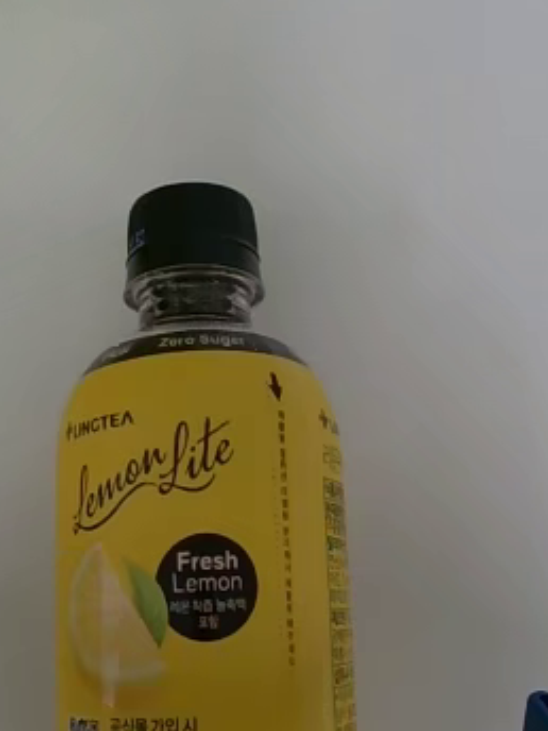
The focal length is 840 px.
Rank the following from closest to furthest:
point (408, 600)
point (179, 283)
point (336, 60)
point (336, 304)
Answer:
point (179, 283) → point (408, 600) → point (336, 304) → point (336, 60)

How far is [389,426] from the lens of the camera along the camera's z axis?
225mm

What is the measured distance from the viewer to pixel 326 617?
0.520 feet

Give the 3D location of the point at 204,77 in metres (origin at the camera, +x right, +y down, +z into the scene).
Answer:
(-0.020, -0.082, 0.251)

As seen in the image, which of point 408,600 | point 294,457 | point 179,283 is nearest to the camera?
point 294,457

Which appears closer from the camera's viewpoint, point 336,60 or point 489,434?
point 489,434

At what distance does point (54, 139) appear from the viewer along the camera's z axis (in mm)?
244

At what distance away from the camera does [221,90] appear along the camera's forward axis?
250 mm

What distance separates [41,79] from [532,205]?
0.144 m

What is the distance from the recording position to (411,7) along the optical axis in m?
0.260

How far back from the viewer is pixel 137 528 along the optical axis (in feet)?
0.505

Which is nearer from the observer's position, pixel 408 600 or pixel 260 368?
pixel 260 368

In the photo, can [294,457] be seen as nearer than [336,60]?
Yes

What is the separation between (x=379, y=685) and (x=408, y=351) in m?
0.089

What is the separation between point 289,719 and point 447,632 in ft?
0.248

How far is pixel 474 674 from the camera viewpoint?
0.207 m

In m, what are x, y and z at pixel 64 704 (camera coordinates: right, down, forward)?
(-0.042, 0.067, 0.156)

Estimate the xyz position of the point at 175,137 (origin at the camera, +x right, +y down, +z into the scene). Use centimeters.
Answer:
(-2.8, -6.4, 24.6)

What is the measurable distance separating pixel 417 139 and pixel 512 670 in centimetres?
14.8

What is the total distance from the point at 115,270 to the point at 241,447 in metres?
0.094

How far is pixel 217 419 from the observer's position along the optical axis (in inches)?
6.27

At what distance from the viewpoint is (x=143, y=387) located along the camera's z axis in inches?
6.42

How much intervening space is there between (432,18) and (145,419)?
16.4 cm
